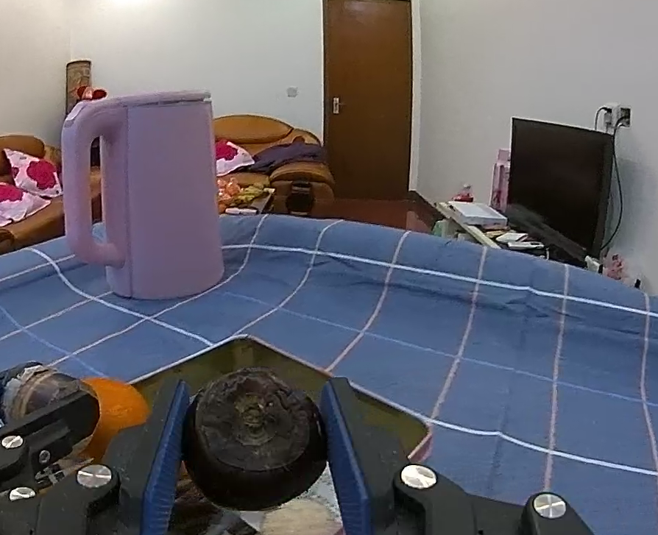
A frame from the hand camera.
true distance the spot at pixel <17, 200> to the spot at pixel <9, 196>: 0.2 ft
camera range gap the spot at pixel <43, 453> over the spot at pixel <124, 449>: 0.1 ft
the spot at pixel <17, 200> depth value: 6.9 ft
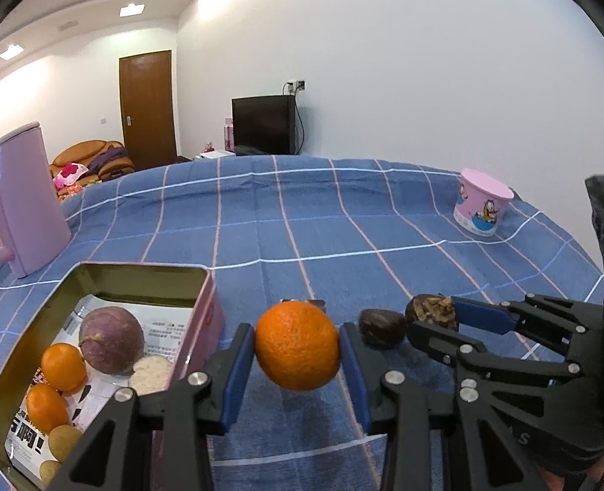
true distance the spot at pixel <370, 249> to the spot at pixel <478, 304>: 0.5 ft
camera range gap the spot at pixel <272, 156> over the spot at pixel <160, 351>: 0.8 ft
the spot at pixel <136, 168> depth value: 11.0 ft
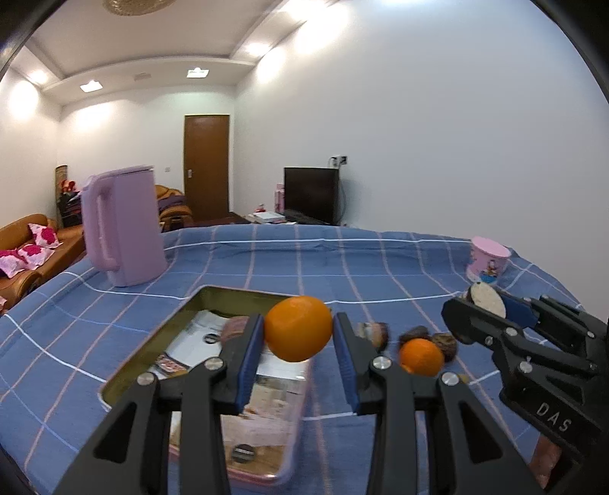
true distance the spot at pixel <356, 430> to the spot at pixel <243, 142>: 13.3 ft
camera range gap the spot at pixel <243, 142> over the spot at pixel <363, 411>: 11.1 ft
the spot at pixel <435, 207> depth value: 3.7 ft
